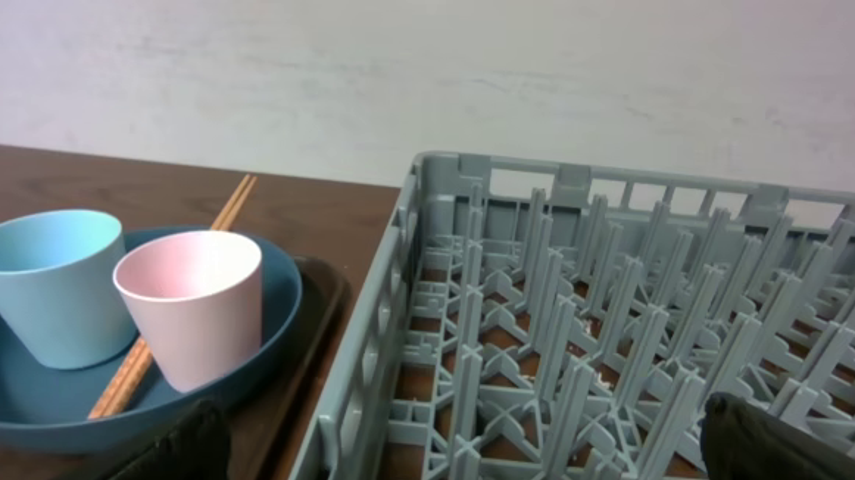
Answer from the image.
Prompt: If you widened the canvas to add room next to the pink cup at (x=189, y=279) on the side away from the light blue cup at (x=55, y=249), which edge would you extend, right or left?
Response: Right.

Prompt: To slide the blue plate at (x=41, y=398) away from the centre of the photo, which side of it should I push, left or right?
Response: Right.

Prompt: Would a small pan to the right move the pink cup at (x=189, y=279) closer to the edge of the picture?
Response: Yes.

